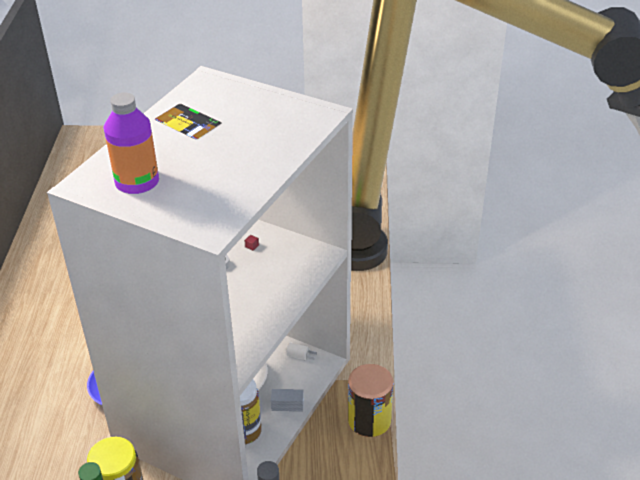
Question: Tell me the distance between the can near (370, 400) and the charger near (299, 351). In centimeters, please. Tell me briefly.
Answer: Close to 22 centimetres.

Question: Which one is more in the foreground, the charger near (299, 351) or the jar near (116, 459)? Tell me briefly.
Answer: The jar, it seems.

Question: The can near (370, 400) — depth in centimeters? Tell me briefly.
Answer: It's about 152 centimetres away.

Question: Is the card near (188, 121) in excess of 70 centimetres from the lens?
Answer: yes

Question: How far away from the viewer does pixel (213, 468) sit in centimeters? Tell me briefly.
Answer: 145 centimetres or so.

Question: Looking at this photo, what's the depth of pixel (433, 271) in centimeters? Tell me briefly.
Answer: The camera is 299 centimetres from pixel (433, 271).

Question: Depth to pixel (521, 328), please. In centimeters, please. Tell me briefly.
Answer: 280 centimetres.

